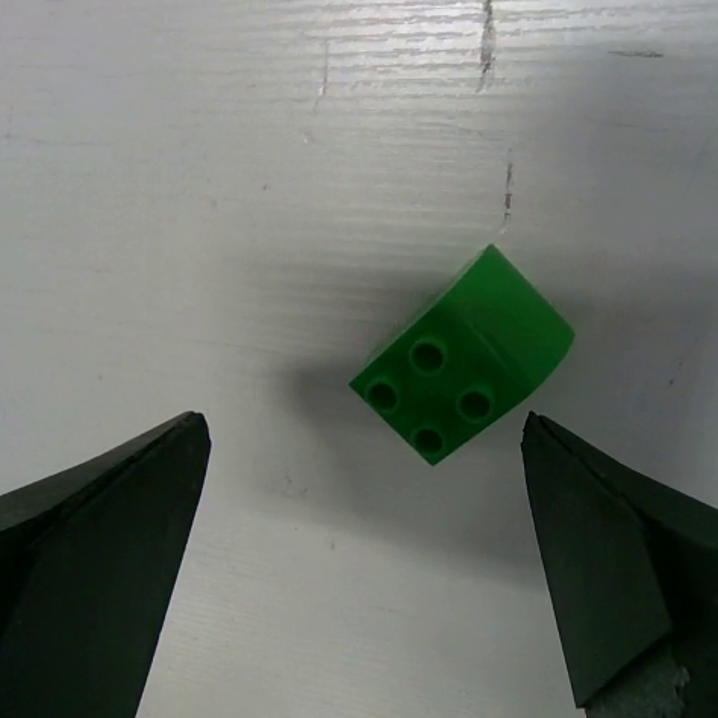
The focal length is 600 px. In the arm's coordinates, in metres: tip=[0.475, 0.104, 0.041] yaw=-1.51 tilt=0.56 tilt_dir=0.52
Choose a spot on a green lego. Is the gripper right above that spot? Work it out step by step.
Green lego: at (488, 340)
Spot straight below the gripper: (369, 422)
Error right in the image ≈ 0.027 m
Error up in the image ≈ 0.023 m
Image right, in the arm's axes = (cos(yaw), sin(yaw)) = (cos(-1.51), sin(-1.51)) = (0.061, -0.998)
Image up, in the arm's axes = (-sin(yaw), cos(yaw)) = (0.998, 0.061)
Move = error right × image right + error up × image up = 0.027 × (0.061, -0.998) + 0.023 × (0.998, 0.061) = (0.025, -0.026) m
New position = tip + move = (0.475, 0.104) + (0.025, -0.026) = (0.500, 0.078) m
Length of the move = √(0.025² + (-0.026)²) = 0.036 m
Lined up (within 0.02 m)? 0.036 ≥ 0.02, so no
